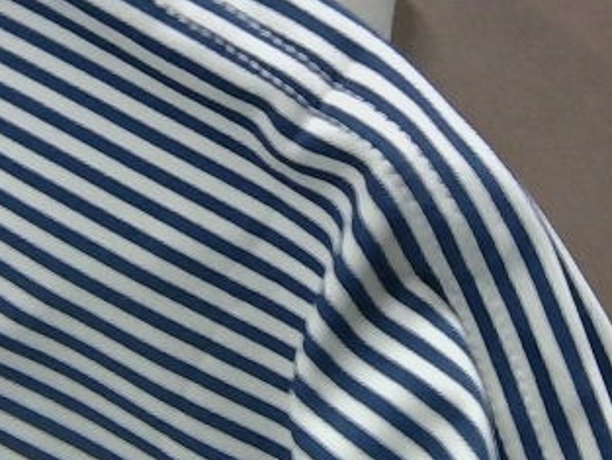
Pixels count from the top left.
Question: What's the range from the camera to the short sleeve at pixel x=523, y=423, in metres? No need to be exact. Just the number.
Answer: 0.18

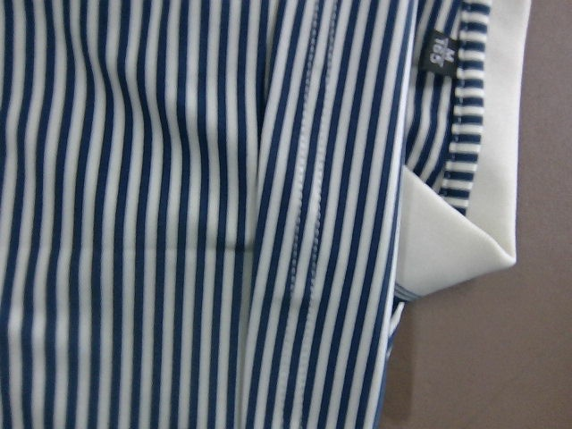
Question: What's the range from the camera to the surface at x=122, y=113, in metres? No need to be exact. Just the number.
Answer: 0.13

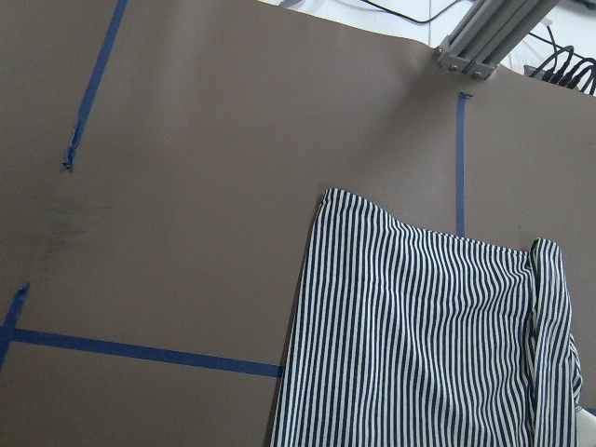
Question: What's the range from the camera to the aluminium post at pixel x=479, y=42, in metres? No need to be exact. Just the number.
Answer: 0.49

